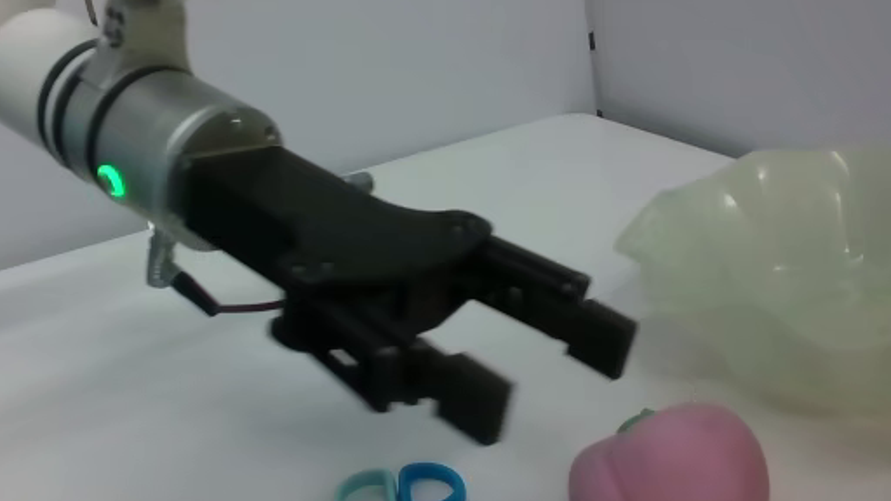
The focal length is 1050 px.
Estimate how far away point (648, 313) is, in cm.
54.1
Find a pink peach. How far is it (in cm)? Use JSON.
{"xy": [669, 493], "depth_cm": 34.2}
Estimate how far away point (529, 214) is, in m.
0.711
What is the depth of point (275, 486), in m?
0.457
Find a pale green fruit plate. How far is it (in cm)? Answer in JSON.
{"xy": [770, 254], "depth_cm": 53.2}
